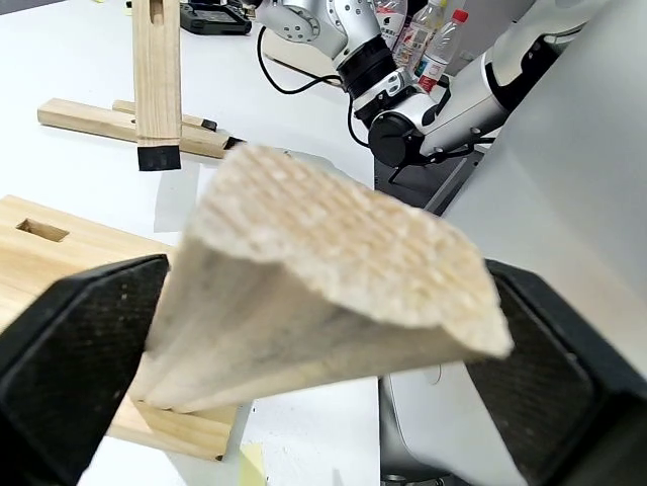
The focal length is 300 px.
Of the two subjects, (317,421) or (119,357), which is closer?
(119,357)

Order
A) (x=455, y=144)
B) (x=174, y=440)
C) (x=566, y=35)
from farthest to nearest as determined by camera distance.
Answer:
(x=455, y=144) > (x=566, y=35) > (x=174, y=440)

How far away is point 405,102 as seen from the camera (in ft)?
1.301

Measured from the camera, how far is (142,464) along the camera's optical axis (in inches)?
7.25

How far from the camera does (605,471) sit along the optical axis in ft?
0.150

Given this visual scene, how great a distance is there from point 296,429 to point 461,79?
402mm

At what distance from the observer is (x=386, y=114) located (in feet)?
1.301

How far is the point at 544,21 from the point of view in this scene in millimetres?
278

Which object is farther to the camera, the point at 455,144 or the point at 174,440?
the point at 455,144

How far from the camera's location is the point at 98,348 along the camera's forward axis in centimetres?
6.6

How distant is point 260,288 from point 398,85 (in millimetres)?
422

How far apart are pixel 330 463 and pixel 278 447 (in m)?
0.038

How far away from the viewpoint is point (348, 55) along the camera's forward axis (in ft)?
1.254

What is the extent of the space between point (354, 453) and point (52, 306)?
225 millimetres

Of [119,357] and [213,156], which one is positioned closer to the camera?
[119,357]

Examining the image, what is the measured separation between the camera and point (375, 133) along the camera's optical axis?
0.414 meters

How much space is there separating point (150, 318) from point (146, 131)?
240 millimetres

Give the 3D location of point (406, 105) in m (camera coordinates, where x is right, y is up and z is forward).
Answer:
(0.111, 0.194, 0.396)

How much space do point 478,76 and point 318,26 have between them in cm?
19.0

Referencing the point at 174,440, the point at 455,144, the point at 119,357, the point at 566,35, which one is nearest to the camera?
the point at 119,357

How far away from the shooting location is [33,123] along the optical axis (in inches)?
14.24

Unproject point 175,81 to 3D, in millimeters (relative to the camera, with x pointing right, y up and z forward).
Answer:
(-124, 149, 262)

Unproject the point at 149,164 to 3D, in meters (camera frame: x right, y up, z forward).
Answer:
(-0.151, 0.080, 0.269)
